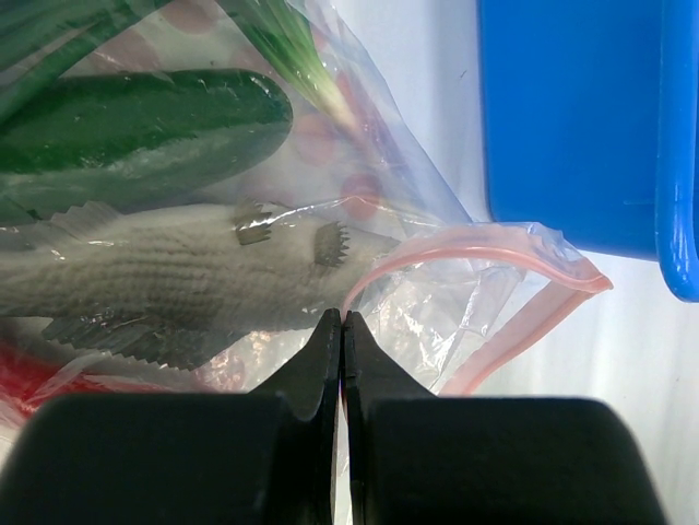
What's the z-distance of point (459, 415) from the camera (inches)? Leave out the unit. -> 1.3
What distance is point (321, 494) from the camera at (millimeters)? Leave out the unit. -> 66
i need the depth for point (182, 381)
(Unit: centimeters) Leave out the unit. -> 16.7
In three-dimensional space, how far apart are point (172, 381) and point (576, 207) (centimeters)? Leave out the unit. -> 21.3
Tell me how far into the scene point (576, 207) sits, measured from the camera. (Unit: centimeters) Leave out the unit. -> 22.6
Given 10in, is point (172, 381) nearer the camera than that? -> Yes
